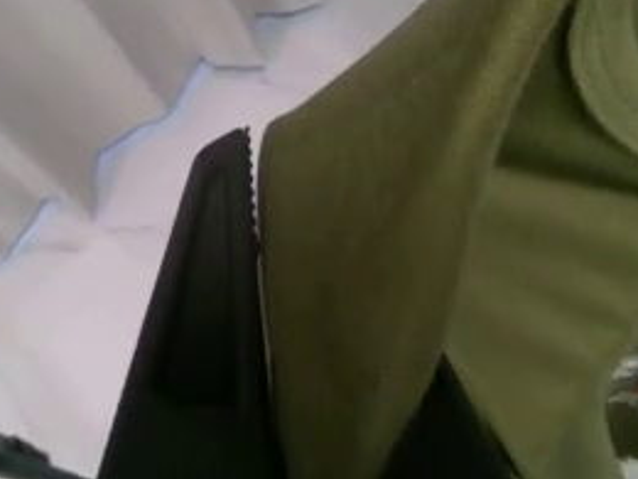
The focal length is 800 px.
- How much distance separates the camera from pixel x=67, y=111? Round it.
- I'd say 4ft.
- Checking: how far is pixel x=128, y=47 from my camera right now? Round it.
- Roughly 4ft from the viewpoint.
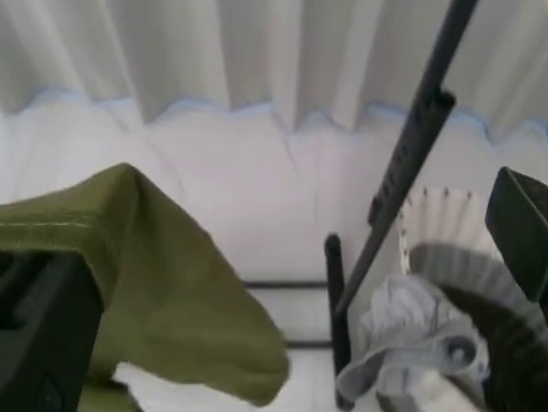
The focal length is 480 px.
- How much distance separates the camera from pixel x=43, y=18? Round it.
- I'd say 4ft.
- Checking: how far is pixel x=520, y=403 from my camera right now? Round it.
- Roughly 3ft from the viewpoint.
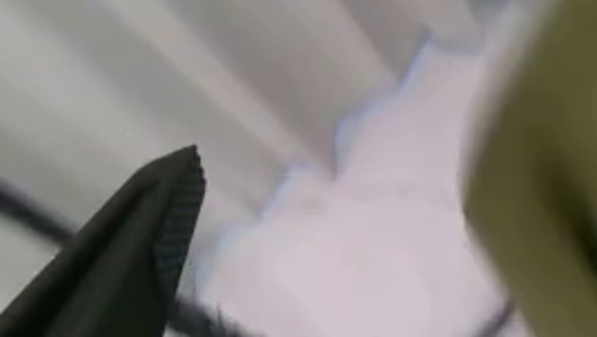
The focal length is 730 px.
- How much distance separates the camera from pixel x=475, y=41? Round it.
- I'd say 5ft.
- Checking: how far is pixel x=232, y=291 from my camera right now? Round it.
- Roughly 5ft from the viewpoint.
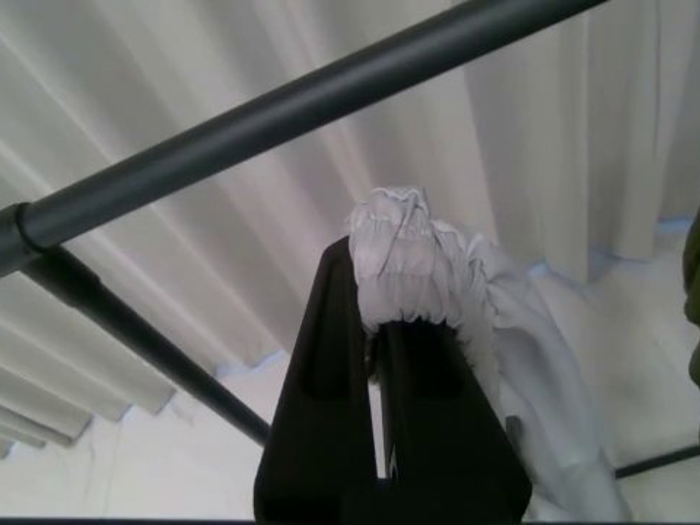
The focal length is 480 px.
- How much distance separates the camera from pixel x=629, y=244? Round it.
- I'd say 4ft.
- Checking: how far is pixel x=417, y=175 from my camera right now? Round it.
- Roughly 4ft from the viewpoint.
